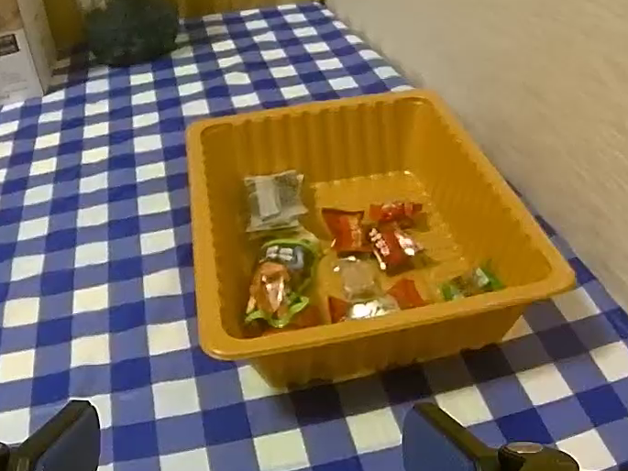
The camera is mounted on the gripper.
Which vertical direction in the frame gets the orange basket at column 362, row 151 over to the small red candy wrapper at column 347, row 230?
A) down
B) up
A
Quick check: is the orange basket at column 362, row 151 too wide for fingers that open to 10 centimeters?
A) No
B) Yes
B
